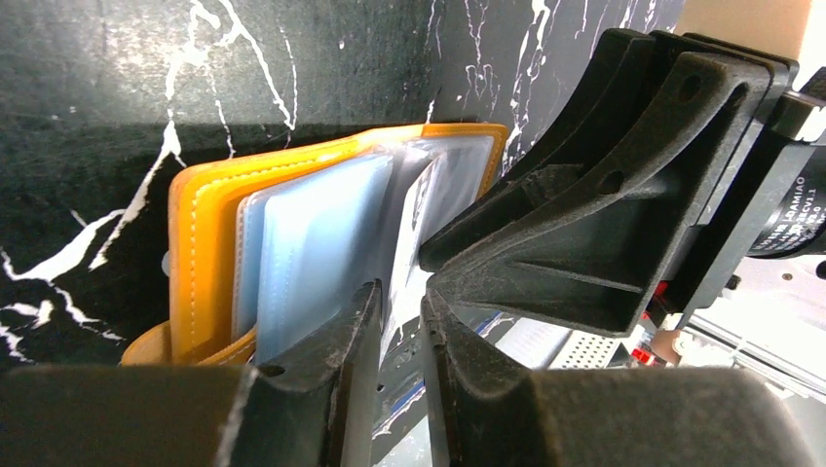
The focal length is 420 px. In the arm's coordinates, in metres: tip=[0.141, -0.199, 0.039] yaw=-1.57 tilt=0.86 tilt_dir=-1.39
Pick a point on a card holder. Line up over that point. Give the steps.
Card holder: pixel (193, 340)
Spot straight below the gripper: (367, 266)
Error right in the picture ≈ -0.062 m
Error up in the picture ≈ 0.020 m, after correcting for the viewing angle (in raw pixels, the point is below the landing spot)
Picture right, in the arm's axes = (cos(yaw), sin(yaw)) = (cos(-1.57), sin(-1.57)) = (0.001, -1.000)
Picture up, in the arm's axes = (-sin(yaw), cos(yaw)) = (1.000, 0.001)
Move = error right * picture right + error up * picture up = -0.062 * (0.001, -1.000) + 0.020 * (1.000, 0.001) = (0.020, 0.062) m
Target = tip + move = (0.141, -0.199) + (0.020, 0.062) = (0.161, -0.137) m
Length of the move = sqrt(0.020^2 + 0.062^2) = 0.065 m
Lined up already (within 0.02 m)? 0.065 >= 0.02, so no
